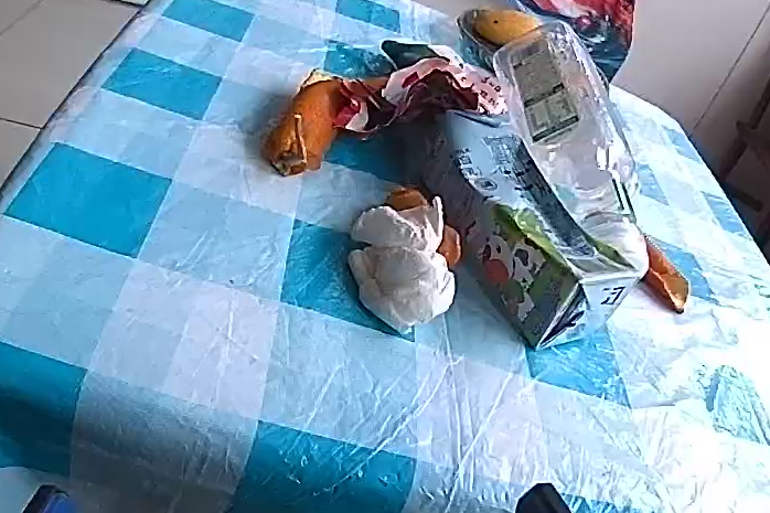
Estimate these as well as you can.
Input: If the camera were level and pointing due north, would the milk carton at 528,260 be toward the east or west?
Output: East
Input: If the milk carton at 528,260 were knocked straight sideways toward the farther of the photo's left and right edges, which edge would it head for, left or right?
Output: Left
